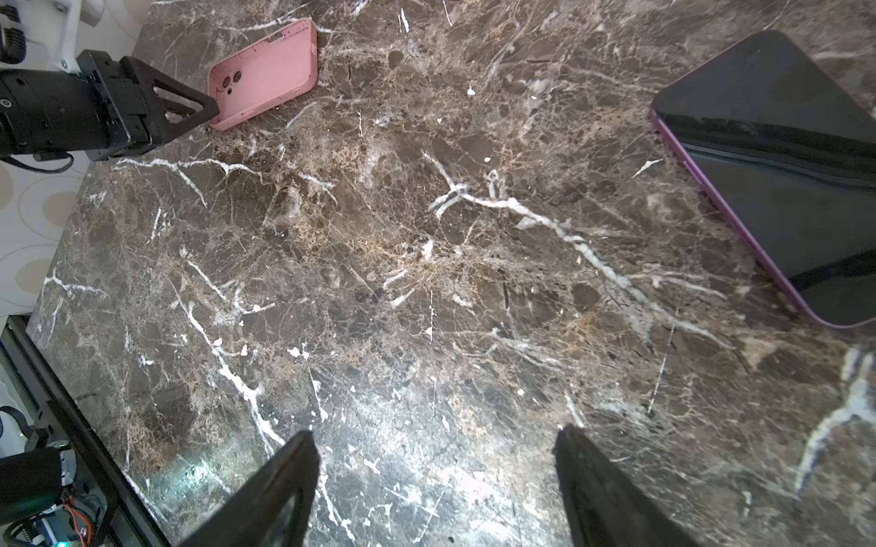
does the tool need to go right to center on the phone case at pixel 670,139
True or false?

true

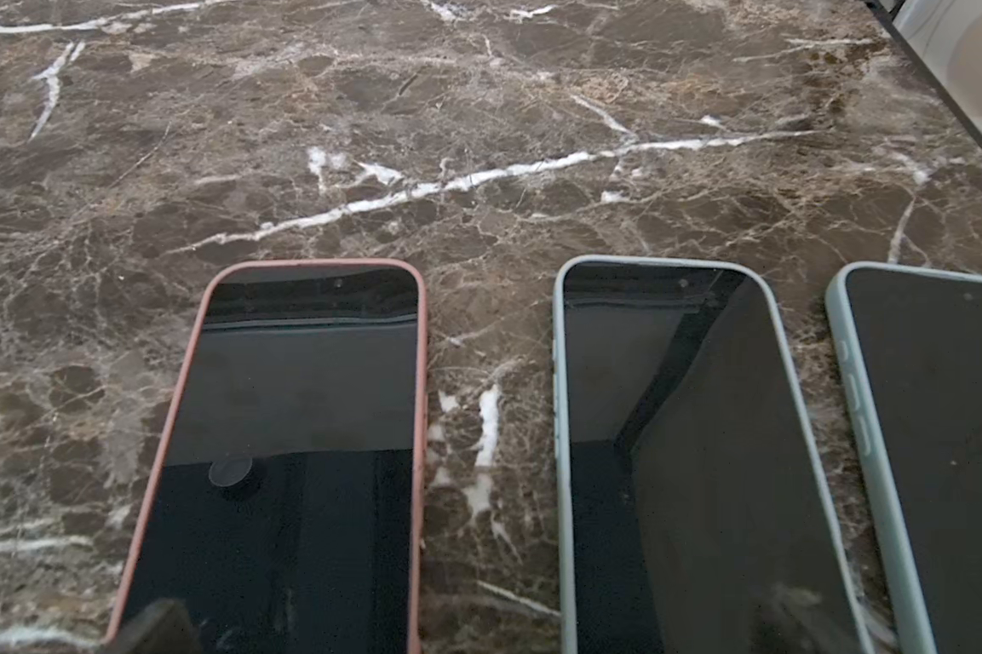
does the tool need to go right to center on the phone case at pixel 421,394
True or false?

false

